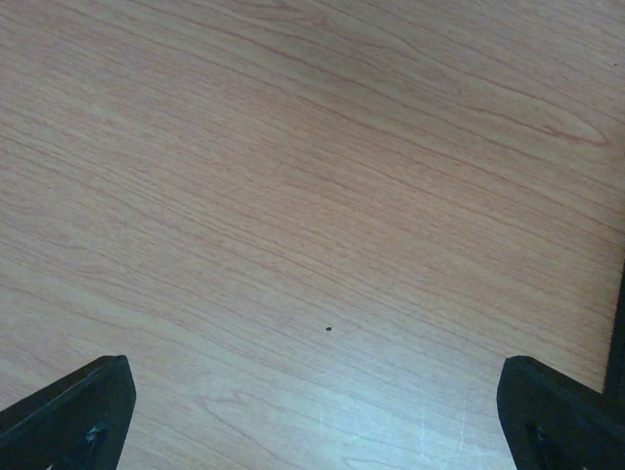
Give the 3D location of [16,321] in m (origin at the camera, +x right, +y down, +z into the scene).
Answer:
(-0.162, 0.047, 0.217)

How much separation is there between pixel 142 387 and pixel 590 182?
9.95 inches

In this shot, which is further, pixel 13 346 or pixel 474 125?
pixel 13 346

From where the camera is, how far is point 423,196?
0.198 m

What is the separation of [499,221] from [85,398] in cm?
18.6

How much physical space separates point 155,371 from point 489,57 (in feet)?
0.764

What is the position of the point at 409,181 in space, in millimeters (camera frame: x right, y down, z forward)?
(48, -26, 197)

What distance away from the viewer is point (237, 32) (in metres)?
0.195

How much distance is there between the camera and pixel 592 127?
0.621 feet

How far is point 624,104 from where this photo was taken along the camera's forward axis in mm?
187

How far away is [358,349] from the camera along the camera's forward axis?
20.7cm

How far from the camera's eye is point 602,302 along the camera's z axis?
0.649 feet

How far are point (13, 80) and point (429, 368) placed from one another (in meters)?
0.261

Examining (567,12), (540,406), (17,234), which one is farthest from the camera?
(17,234)

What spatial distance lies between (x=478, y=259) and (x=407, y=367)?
0.067 m

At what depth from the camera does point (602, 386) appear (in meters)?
0.202

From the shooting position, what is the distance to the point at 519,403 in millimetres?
86

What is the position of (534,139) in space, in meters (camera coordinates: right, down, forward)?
(0.107, -0.046, 0.192)

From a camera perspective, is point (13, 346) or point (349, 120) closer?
point (349, 120)

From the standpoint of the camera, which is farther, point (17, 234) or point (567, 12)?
point (17, 234)

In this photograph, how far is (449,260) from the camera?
0.657 feet

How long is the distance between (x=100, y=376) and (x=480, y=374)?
0.185 meters

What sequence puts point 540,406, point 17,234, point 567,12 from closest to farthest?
point 540,406 → point 567,12 → point 17,234
